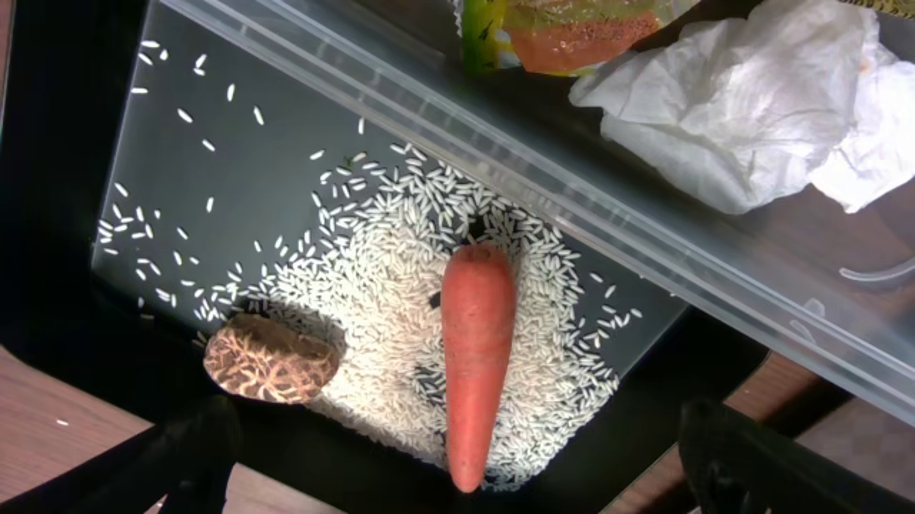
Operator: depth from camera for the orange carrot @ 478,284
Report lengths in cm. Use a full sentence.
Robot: The orange carrot @ 478,284 sits 17.6 centimetres from the camera.
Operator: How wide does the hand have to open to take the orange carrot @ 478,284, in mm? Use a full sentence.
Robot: In reality, the orange carrot @ 478,284 is 25 millimetres wide.
